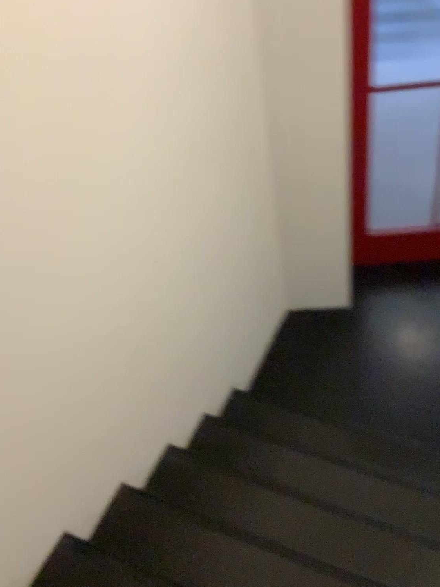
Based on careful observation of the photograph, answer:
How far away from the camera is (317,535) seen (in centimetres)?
216

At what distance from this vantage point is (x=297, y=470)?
250 cm

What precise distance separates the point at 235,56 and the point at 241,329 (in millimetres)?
1269

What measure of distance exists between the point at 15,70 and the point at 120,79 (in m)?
0.42

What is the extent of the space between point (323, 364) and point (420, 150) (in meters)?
1.84

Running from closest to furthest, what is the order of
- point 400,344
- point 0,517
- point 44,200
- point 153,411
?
point 44,200
point 0,517
point 153,411
point 400,344

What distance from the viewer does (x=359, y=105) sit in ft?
10.4

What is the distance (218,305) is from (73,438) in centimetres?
100

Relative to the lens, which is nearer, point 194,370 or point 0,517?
point 0,517

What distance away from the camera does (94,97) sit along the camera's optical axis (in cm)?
168

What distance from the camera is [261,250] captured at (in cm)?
311

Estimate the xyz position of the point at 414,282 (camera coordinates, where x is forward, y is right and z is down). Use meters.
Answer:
(3.65, 1.13, -0.06)

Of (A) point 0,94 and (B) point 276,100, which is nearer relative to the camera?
(A) point 0,94

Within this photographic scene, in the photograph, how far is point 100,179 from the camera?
1786mm

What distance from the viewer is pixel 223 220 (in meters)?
2.64

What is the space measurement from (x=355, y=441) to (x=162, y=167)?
1481 mm

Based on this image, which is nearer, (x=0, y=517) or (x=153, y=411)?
(x=0, y=517)

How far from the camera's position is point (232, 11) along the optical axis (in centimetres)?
231

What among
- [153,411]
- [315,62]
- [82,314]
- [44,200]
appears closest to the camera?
[44,200]

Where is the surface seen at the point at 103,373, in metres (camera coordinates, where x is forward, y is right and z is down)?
(2.01, -0.37, 0.25)

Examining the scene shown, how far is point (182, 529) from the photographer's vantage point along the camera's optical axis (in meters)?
2.09

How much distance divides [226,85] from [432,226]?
6.70 feet

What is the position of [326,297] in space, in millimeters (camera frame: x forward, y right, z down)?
(3507, 591, 20)
